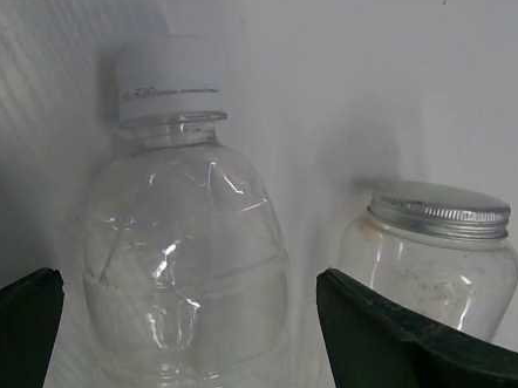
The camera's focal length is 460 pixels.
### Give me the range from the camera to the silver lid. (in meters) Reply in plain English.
It's about 0.17 m away.

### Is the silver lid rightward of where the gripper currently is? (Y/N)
Y

